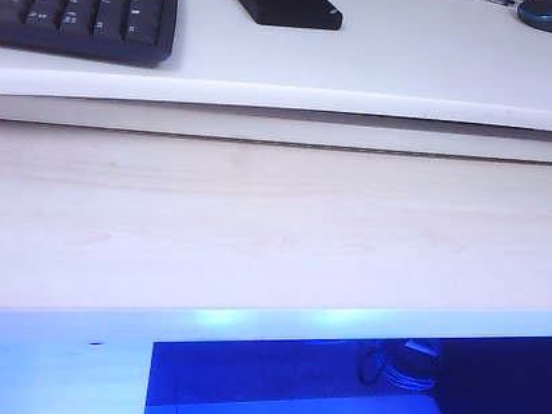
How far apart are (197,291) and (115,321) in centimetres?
4.4

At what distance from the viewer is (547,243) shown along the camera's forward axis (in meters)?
0.430

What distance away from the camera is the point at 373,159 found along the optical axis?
0.474m

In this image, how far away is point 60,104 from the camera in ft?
1.288

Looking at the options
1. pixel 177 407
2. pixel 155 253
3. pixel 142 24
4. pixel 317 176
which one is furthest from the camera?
pixel 177 407

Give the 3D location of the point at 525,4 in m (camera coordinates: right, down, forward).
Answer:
(0.277, -0.225, 0.666)

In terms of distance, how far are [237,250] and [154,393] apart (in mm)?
827

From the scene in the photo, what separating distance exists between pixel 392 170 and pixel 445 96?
0.224 feet

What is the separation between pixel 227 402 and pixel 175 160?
80.6cm

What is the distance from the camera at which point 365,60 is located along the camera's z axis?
482 millimetres

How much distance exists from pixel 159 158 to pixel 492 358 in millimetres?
846

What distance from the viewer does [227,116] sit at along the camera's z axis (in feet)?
1.401

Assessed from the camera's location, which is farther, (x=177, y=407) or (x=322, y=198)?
(x=177, y=407)

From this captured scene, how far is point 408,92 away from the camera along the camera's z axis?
44.8 cm

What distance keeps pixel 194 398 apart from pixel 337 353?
32.0 cm

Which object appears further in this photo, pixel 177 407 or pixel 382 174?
pixel 177 407

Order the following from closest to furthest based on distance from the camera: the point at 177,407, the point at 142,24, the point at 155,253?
the point at 155,253, the point at 142,24, the point at 177,407

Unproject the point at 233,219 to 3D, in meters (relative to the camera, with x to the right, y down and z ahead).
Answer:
(-0.027, 0.008, 0.381)

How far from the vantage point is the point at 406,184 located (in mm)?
455

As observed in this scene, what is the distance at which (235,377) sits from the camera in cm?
116.9

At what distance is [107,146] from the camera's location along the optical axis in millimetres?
415

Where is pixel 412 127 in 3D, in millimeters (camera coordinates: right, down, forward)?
(106, -62, 466)

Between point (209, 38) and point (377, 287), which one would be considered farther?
point (209, 38)
